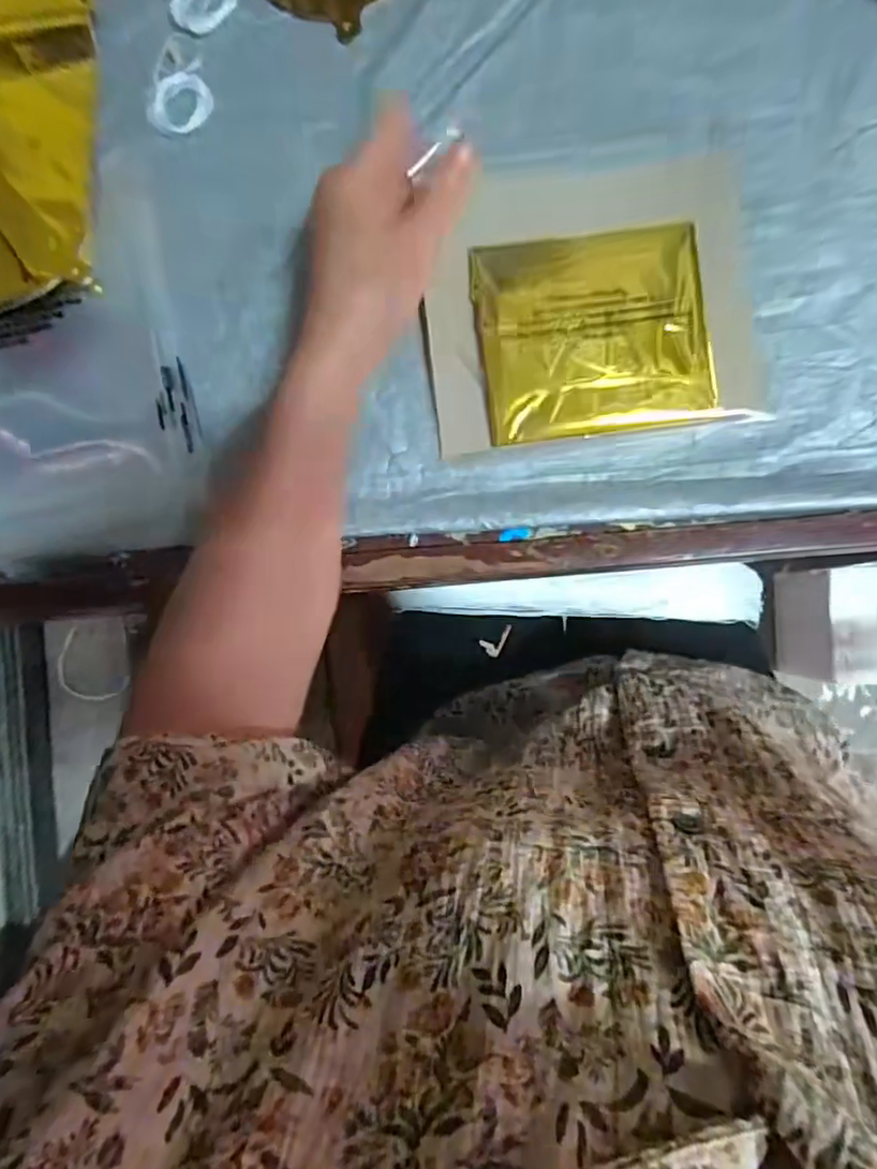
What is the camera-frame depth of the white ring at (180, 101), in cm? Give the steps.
Edge pixels: (180, 69), (180, 135)
Physical size across the view ≈ 4.3 cm
Apparent size = 135 − 69 = 66 px
Focal length ≈ 610 px
Depth = focal length × physical size ÷ apparent size = 610 × 4.3 ÷ 66 = 39.7 cm
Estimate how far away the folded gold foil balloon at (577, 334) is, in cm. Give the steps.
Edge pixels: (478, 348), (705, 319)
Physical size across the view ≈ 13.6 cm
Apparent size = √((705 − 478)² + (348 − 319)²) = 229 px
Depth = focal length × physical size ÷ apparent size = 610 × 13.6 ÷ 229 = 36.2 cm
